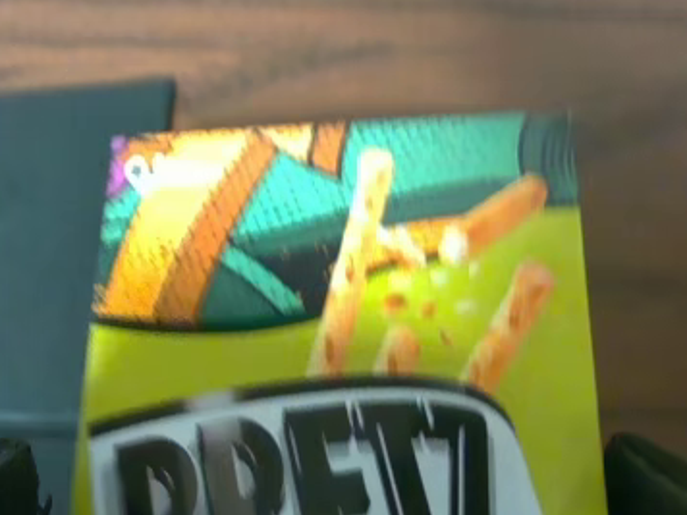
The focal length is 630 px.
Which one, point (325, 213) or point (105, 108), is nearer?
point (325, 213)

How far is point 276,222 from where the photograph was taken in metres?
0.101

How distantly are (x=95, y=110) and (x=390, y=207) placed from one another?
84 millimetres

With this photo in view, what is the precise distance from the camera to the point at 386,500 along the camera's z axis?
86 mm

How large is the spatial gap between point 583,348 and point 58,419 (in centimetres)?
9.7

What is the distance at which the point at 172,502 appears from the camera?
89 millimetres

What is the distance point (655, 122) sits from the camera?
0.129m

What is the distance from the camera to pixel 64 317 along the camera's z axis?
129mm

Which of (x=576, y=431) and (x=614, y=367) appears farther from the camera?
(x=614, y=367)

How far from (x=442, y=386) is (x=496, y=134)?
0.137ft

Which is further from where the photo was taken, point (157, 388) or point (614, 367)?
point (614, 367)

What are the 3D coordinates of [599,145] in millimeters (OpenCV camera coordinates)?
(51, -23, 129)

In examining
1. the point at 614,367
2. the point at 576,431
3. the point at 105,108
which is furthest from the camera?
the point at 105,108

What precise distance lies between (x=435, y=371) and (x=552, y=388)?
0.016m

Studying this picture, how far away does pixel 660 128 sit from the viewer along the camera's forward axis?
0.423ft

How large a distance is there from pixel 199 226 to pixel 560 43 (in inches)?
3.50

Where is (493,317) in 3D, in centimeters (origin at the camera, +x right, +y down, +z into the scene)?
(2.2, 0.9, 9.3)

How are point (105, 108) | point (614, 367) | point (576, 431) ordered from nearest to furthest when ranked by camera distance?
point (576, 431)
point (614, 367)
point (105, 108)

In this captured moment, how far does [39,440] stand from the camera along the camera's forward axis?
119mm

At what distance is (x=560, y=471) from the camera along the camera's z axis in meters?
0.086

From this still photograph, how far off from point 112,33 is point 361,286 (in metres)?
0.101

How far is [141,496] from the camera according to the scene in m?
0.090

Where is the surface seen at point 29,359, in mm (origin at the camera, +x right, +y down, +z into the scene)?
(-65, 21, 127)
